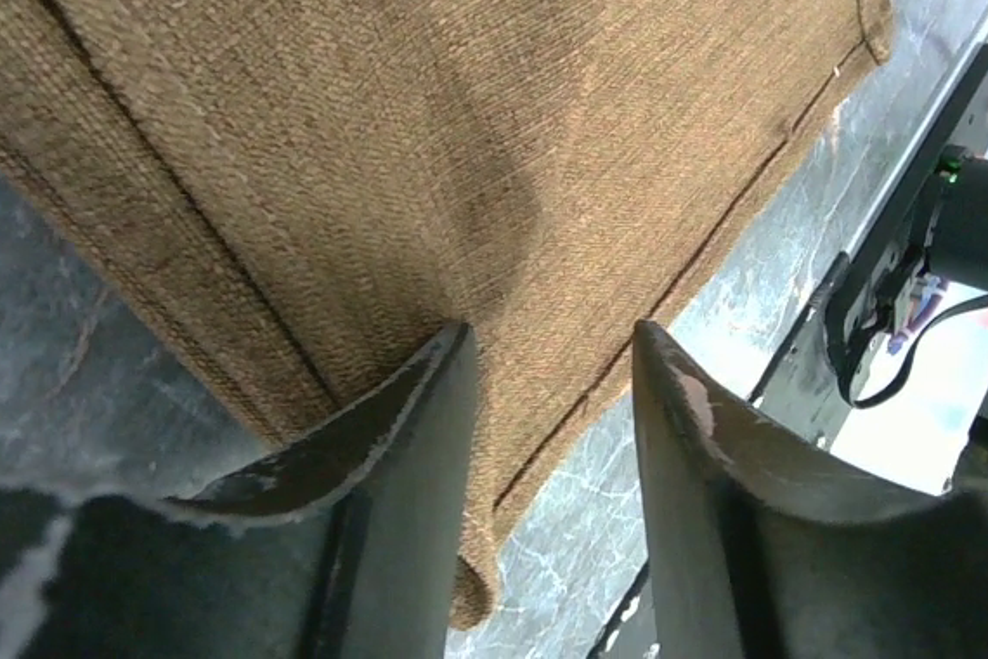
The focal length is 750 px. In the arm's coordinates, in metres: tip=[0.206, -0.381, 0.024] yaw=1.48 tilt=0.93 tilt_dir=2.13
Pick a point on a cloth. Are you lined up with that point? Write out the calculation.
Cloth: at (396, 78)
Spot straight below the gripper: (504, 319)
Gap right in the image ≈ -0.026 m
Gap up in the image ≈ 0.053 m
Image right, in the arm's axes = (cos(yaw), sin(yaw)) = (cos(1.48), sin(1.48)) = (0.091, 0.996)
Image up, in the arm's axes = (-sin(yaw), cos(yaw)) = (-0.996, 0.091)
Move = gap right × image right + gap up × image up = -0.026 × (0.091, 0.996) + 0.053 × (-0.996, 0.091) = (-0.055, -0.021) m
New position = tip + move = (0.206, -0.381) + (-0.055, -0.021) = (0.151, -0.402) m
Distance to move = √((-0.055)² + (-0.021)²) = 0.059 m
Lined up (within 0.02 m)? 0.059 ≥ 0.02, so no
